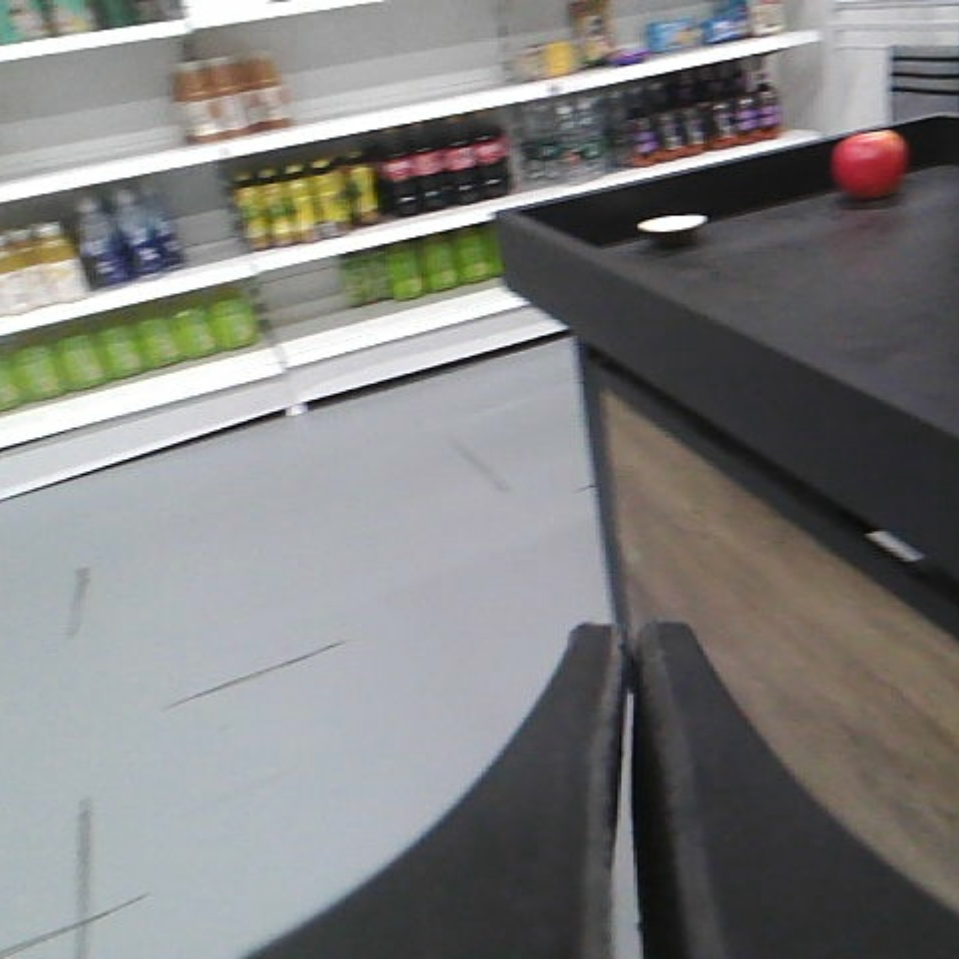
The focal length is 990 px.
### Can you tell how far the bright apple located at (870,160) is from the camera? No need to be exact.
~1.3 m

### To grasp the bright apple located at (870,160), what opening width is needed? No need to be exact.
~0.1 m

